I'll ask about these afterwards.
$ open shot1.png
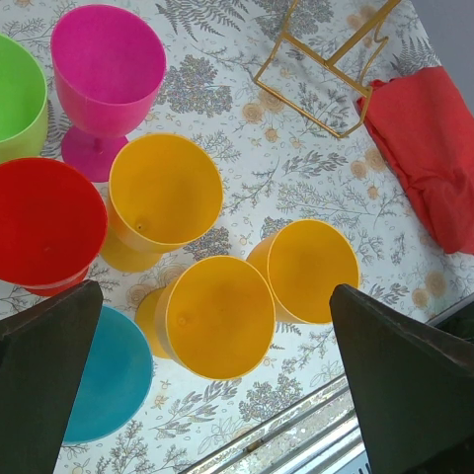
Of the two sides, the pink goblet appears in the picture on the left.
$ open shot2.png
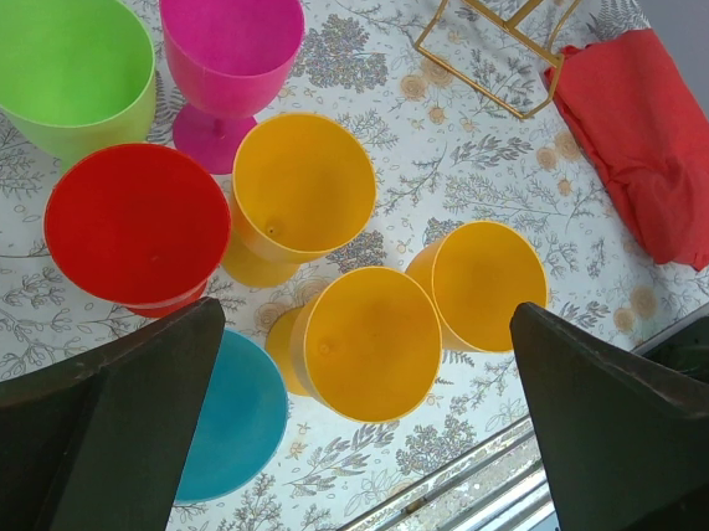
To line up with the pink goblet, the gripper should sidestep left.
